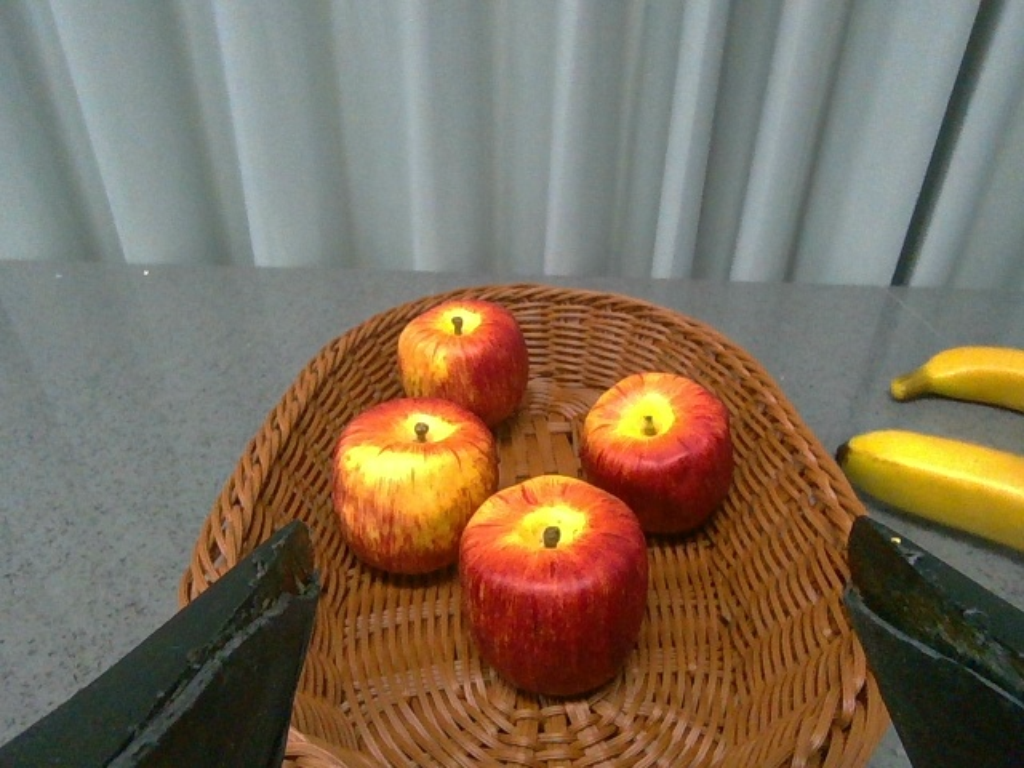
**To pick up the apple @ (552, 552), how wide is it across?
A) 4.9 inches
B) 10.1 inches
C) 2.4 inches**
C

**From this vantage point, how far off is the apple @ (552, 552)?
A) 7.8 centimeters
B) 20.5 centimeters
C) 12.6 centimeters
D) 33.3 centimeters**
B

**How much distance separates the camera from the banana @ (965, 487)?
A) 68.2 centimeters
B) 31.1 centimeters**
B

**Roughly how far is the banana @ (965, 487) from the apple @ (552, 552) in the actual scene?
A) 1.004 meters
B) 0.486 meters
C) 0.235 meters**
C

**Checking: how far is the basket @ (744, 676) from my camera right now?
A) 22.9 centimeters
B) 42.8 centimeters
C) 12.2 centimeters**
A

